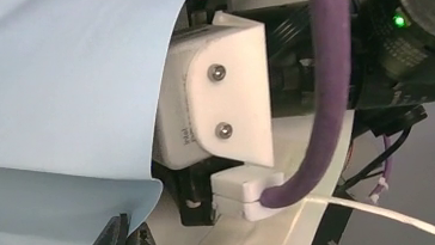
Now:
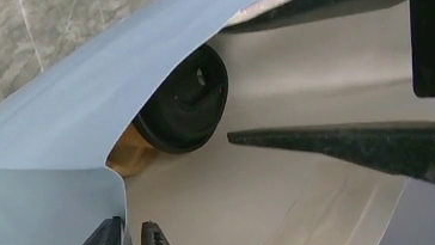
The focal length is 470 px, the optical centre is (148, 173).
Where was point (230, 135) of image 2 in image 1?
moved
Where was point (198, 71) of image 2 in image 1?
hidden
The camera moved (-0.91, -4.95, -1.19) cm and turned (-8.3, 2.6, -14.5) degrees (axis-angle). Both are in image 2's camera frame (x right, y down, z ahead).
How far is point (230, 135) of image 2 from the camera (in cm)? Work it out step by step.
Match in image 1: it moved, so can't triangulate
Depth ≈ 18.6 cm
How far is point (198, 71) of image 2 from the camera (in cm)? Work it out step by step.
Match in image 1: hidden, so can't triangulate
Depth ≈ 31.4 cm
